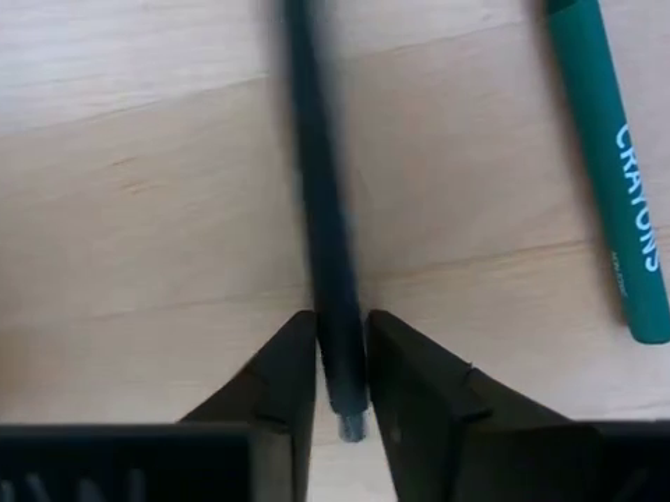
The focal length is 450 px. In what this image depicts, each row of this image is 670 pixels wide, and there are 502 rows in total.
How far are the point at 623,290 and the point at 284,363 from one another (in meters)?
0.082

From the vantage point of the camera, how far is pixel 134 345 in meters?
0.117

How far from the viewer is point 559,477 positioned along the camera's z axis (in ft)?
0.127

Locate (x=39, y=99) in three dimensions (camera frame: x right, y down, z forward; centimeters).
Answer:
(-6.7, -3.4, 9.6)

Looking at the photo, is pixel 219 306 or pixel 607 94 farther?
pixel 219 306

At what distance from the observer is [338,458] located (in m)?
0.128

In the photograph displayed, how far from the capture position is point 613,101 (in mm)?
93

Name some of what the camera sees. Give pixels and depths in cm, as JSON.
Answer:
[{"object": "green crayon", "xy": [614, 181], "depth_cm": 9.8}, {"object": "slim black pen", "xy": [317, 209], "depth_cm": 10.2}]

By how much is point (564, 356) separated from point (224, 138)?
98mm

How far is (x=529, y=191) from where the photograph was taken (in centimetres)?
10.3

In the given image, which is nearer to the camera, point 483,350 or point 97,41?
point 97,41

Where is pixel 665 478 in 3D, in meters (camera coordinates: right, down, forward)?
(0.026, 0.018, 0.038)

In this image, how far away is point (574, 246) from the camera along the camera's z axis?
10.7 cm

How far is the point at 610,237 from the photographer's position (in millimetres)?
104

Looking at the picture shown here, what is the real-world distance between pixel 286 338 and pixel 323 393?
4.1 cm

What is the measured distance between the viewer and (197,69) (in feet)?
0.310

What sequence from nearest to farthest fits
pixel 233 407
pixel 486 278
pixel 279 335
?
pixel 233 407, pixel 279 335, pixel 486 278

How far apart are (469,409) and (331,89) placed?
0.068 m
